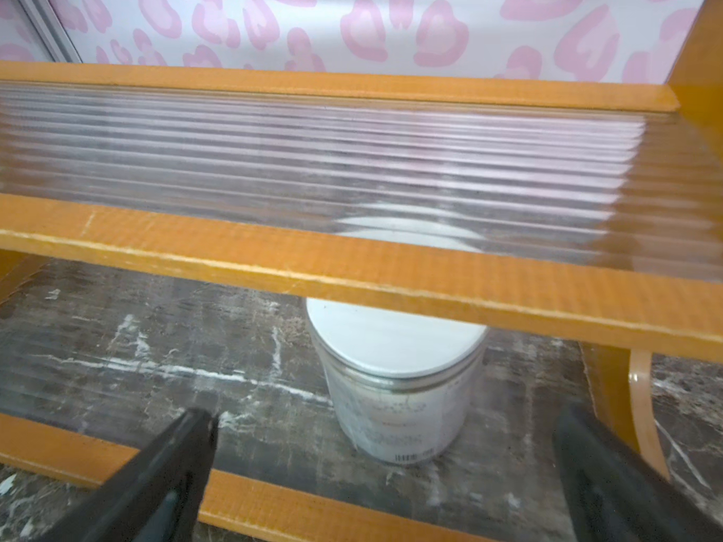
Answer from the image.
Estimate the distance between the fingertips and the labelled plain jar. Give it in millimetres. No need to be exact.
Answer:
41
